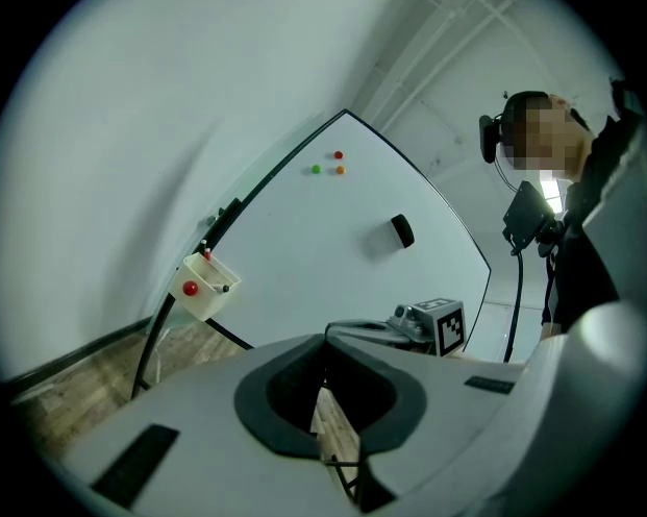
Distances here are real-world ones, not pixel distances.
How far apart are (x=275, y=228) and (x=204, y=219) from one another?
866 mm

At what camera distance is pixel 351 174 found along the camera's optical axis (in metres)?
0.480

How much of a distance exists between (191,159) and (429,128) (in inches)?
106.21

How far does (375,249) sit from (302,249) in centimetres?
23.0

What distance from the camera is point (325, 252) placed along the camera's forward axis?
0.446 meters

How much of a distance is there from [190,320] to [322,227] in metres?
1.711

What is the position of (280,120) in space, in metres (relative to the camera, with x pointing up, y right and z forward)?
(0.967, -0.301, 0.868)

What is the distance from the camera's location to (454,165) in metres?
1.781

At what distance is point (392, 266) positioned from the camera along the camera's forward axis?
1.632 feet

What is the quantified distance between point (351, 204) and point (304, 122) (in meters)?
1.282

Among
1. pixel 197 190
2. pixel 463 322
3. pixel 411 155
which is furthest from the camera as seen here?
pixel 411 155

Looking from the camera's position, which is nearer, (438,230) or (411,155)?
(438,230)

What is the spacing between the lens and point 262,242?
40.7 cm

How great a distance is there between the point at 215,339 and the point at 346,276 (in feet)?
5.605

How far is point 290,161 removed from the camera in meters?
0.435

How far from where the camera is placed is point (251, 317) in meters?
0.388

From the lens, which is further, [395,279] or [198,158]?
[198,158]

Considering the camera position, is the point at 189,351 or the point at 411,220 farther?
the point at 189,351

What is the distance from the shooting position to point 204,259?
1.057 feet

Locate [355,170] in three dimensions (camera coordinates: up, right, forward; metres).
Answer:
(0.298, 0.109, 0.485)

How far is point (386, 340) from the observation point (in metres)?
0.164

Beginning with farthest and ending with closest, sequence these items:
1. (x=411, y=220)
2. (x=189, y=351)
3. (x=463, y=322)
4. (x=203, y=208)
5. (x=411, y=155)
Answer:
(x=411, y=155) → (x=189, y=351) → (x=203, y=208) → (x=411, y=220) → (x=463, y=322)

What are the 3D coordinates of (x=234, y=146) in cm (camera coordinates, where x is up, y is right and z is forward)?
(63.3, -50.2, 70.8)
